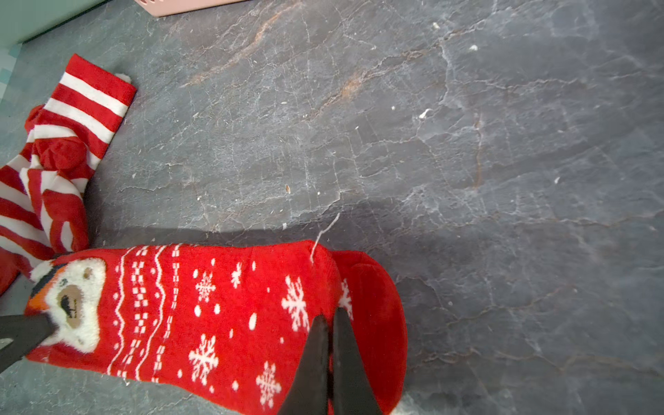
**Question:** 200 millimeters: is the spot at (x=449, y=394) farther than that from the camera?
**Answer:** no

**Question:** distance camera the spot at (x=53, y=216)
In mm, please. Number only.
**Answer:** 216

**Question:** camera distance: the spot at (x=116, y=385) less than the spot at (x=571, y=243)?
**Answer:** no

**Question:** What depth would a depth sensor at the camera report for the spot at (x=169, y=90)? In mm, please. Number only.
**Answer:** 248

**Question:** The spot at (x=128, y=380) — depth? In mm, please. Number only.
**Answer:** 184

